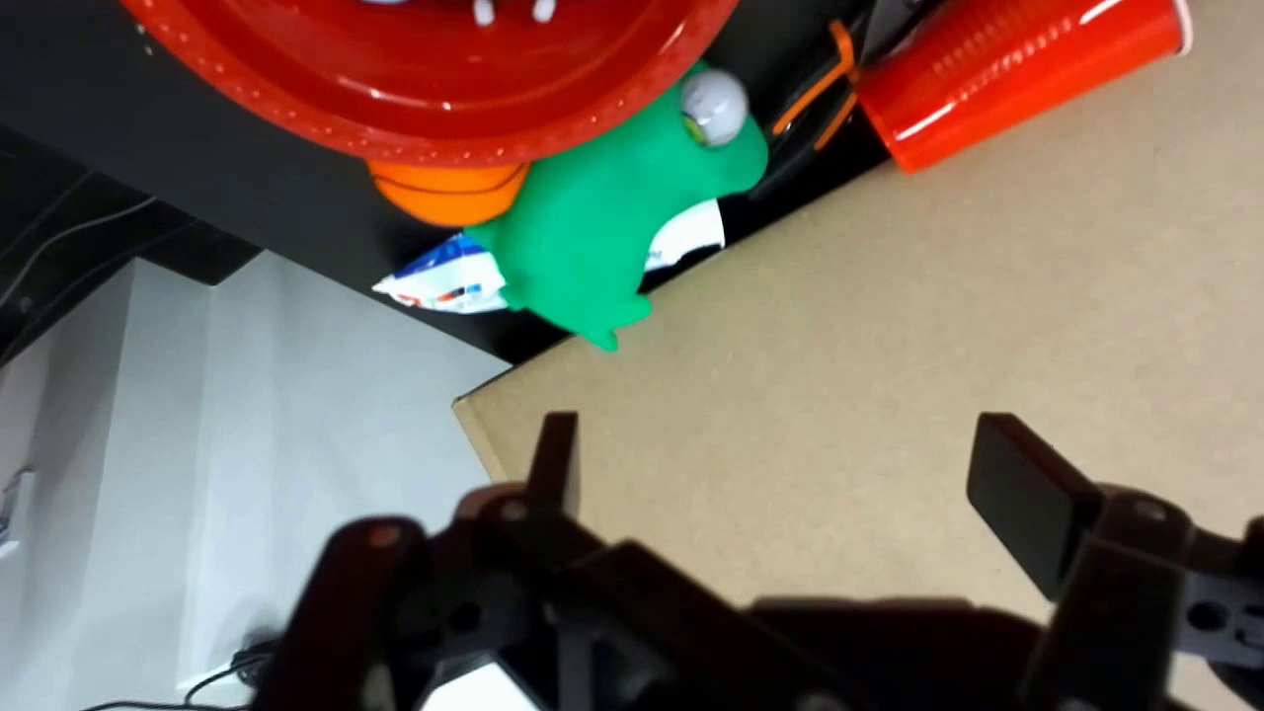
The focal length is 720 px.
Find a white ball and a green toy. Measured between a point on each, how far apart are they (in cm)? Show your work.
White ball: pixel (715, 108), depth: about 27.4 cm
Green toy: pixel (592, 213), depth: about 29.3 cm
Offset in the image plane: about 6.0 cm
Depth offset = 29.3 - 27.4 = 1.9 cm
Total distance = sqrt(offset in the image plane^2 + depth offset^2) = sqrt(6.0^2 + 1.9^2) = 6.3 cm
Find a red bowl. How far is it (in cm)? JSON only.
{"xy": [450, 105], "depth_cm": 24.6}
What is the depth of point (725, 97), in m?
0.273
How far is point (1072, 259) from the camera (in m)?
0.330
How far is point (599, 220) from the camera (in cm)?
29.7
